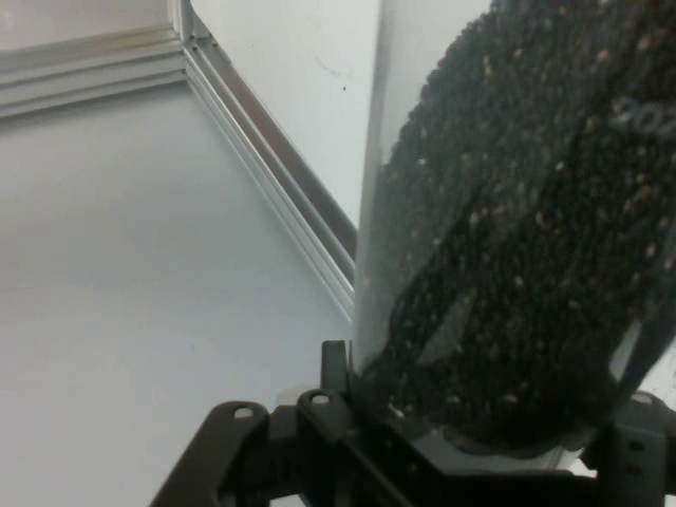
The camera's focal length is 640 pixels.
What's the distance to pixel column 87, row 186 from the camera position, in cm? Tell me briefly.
From the lens, pixel column 87, row 186 is about 75.8cm away.
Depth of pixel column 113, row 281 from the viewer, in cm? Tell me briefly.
Pixel column 113, row 281 lies at roughly 67.5cm from the camera.
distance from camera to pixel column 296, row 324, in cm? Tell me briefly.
The scene depth at pixel column 296, row 324 is 67.1cm.
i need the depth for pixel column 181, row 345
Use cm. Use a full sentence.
The photo places pixel column 181, row 345 at a depth of 63.5cm.
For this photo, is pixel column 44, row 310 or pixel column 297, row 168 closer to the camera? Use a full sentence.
Weighing pixel column 44, row 310 against pixel column 297, row 168 for camera distance, the nearer is pixel column 44, row 310.
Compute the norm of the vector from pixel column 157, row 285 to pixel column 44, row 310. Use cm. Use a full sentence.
The vector from pixel column 157, row 285 to pixel column 44, row 310 has a length of 11.0cm.
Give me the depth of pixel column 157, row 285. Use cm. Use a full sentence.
The photo places pixel column 157, row 285 at a depth of 67.9cm.
